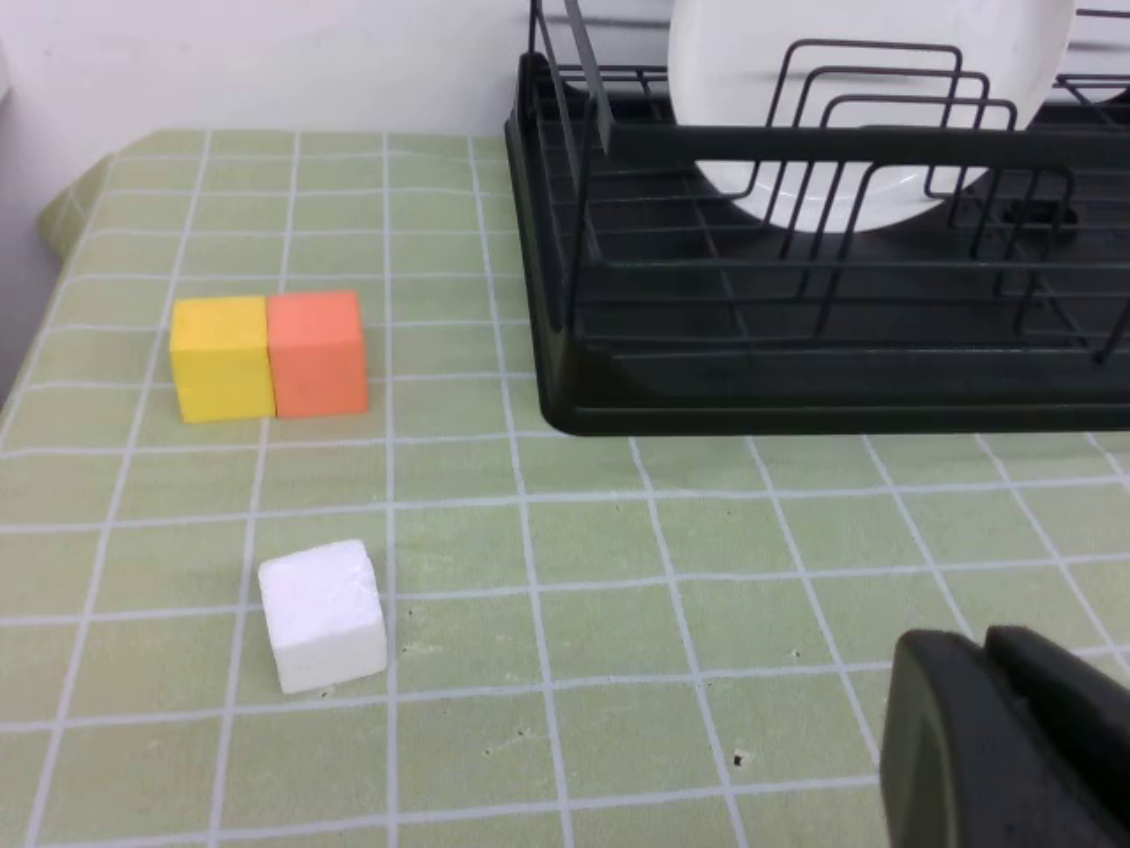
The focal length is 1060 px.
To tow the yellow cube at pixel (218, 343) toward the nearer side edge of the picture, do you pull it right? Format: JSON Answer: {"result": "no"}
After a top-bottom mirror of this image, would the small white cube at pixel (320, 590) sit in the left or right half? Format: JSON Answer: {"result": "left"}
